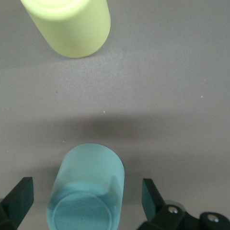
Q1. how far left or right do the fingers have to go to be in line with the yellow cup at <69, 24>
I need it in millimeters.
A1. left 13 mm

